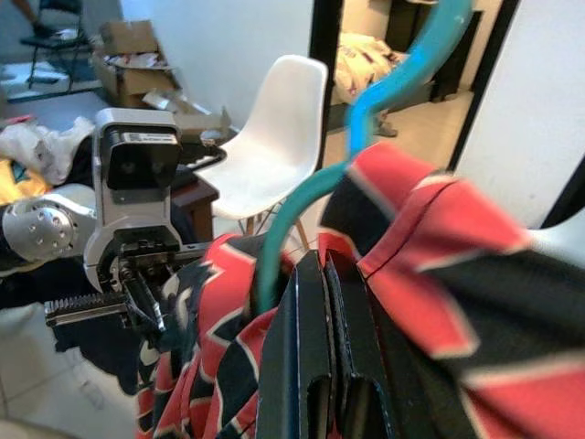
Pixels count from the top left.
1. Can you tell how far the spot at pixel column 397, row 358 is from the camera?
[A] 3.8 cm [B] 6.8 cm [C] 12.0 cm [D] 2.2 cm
[B] 6.8 cm
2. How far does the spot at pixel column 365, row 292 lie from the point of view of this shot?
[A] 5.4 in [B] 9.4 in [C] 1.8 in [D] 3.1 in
[D] 3.1 in
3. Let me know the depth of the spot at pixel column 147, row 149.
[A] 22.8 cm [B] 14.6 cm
[A] 22.8 cm
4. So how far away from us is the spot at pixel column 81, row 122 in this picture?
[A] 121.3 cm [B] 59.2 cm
[B] 59.2 cm
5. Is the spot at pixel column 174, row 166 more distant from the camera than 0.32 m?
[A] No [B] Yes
[A] No
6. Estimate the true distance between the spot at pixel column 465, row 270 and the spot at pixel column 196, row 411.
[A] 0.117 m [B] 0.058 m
[A] 0.117 m
